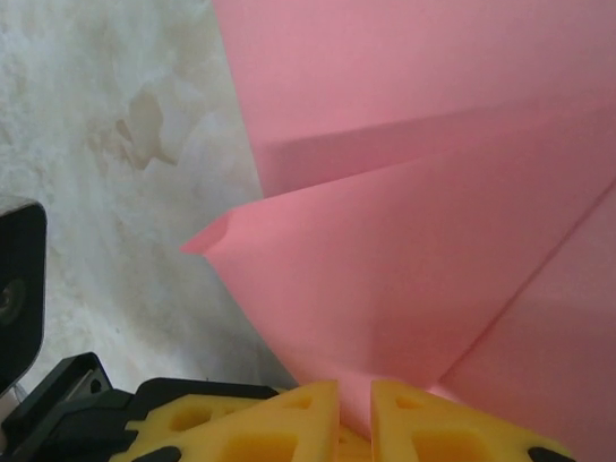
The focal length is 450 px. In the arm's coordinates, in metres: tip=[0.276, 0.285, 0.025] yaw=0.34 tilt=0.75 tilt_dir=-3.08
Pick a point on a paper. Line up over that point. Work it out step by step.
Paper: pixel (467, 182)
Where the gripper would land: (399, 369)
Error right in the picture ≈ 0.015 m
Error up in the picture ≈ 0.046 m
Picture right, in the arm's axes = (cos(yaw), sin(yaw)) = (cos(0.34), sin(0.34)) = (0.943, 0.333)
Picture up, in the arm's axes = (-sin(yaw), cos(yaw)) = (-0.333, 0.943)
Move = error right * picture right + error up * picture up = 0.015 * (0.943, 0.333) + 0.046 * (-0.333, 0.943) = (-0.001, 0.048) m
Target = tip + move = (0.276, 0.285) + (-0.001, 0.048) = (0.275, 0.333) m
Length of the move = sqrt((-0.001)^2 + 0.048^2) = 0.048 m
Lined up before moving (within 0.02 m)? 0.048 >= 0.02, so no
